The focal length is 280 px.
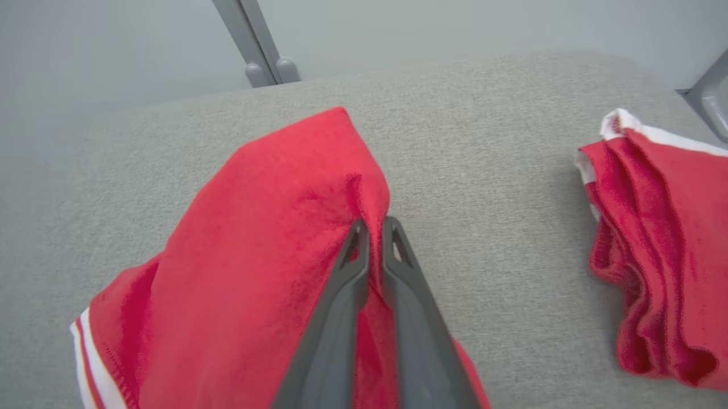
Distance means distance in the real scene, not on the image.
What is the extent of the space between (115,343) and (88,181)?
0.663 feet

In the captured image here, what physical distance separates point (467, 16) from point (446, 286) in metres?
0.527

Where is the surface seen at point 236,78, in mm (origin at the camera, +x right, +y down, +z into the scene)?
(-277, -272, 614)

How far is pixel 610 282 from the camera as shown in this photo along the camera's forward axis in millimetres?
156

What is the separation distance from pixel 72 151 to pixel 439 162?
1.286 feet

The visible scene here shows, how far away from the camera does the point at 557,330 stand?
161 millimetres

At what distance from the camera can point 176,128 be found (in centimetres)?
29.5

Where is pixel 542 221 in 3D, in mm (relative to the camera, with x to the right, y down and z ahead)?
(126, 14, 194)

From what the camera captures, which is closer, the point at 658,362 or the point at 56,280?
the point at 658,362

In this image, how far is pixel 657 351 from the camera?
0.129 m

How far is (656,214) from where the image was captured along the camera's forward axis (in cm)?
14.4

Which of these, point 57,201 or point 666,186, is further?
point 57,201

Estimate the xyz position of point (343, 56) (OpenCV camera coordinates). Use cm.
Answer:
(-4.0, -29.7, 57.0)

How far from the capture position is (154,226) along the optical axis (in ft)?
0.739

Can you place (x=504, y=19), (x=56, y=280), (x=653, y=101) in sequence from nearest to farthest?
(x=56, y=280) < (x=653, y=101) < (x=504, y=19)

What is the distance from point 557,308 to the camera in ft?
0.546

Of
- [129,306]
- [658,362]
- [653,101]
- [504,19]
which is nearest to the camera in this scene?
[658,362]

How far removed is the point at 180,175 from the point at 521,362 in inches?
11.65

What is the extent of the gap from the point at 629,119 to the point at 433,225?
137 millimetres

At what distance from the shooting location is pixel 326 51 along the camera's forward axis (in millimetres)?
563

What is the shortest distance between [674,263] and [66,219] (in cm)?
43.8

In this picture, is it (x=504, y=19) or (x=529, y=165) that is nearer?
(x=529, y=165)

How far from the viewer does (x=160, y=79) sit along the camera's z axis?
61.5 cm
